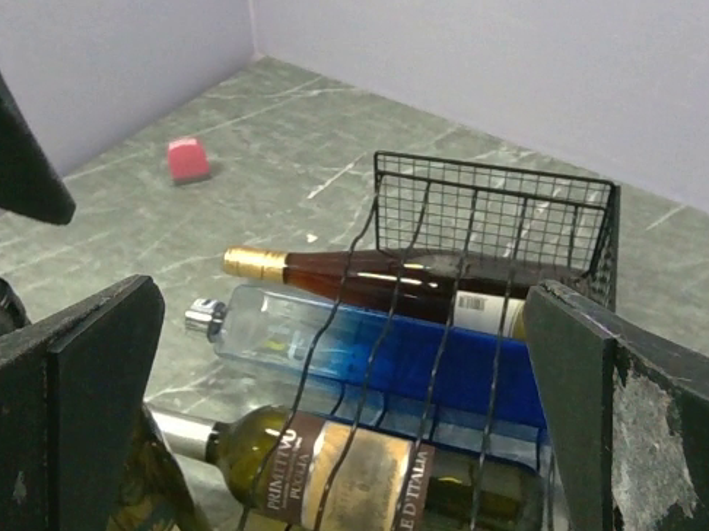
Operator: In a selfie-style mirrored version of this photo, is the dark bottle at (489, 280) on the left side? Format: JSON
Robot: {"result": "yes"}
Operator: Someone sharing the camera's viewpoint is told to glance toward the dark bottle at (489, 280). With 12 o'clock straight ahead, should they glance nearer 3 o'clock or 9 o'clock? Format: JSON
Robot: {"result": "3 o'clock"}
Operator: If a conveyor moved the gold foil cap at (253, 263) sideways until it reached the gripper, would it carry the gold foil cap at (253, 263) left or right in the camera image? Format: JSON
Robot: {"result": "right"}
